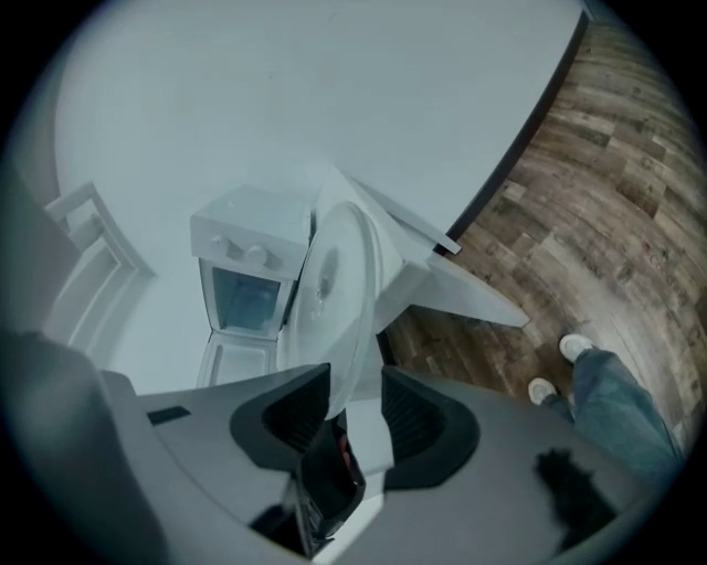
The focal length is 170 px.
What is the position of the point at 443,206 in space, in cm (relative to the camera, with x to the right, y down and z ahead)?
(41.6, -37.3, 70.4)

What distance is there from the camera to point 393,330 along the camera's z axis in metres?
1.14

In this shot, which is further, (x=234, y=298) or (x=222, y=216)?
(x=234, y=298)

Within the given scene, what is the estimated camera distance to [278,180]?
0.52 m

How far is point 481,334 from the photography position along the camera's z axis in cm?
63.6

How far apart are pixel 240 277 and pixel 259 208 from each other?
0.42m

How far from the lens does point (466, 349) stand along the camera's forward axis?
0.68 m

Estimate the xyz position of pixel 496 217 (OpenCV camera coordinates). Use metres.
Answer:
(0.693, -0.331, 0.650)

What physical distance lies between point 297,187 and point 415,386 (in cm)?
68.1

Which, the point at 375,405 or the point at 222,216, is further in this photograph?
the point at 375,405

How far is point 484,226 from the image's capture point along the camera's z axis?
706 millimetres

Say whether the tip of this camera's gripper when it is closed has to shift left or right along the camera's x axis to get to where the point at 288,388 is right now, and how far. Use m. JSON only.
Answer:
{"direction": "left", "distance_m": 0.022}

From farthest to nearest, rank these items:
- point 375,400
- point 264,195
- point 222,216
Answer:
1. point 375,400
2. point 264,195
3. point 222,216

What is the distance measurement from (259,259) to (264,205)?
0.555 feet

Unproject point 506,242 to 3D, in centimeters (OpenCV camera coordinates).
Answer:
(68.7, -19.5, 60.0)

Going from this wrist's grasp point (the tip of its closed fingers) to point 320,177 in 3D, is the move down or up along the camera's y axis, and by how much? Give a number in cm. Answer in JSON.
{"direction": "up", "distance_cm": 44.9}

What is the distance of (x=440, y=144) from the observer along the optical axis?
0.51 m

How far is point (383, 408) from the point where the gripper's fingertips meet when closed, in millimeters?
40

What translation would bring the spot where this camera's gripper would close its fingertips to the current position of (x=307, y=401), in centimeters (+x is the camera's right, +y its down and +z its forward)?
(-1.7, 0.5, -3.5)

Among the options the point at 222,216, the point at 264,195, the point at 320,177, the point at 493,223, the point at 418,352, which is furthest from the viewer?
the point at 418,352

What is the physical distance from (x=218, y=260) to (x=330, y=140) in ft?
1.70

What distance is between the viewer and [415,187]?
62.4 centimetres

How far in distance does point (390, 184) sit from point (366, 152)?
0.518ft

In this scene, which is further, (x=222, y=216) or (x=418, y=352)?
(x=418, y=352)

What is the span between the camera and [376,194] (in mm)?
625

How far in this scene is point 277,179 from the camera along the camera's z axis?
1.692 ft

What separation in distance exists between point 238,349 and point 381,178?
2.671 ft
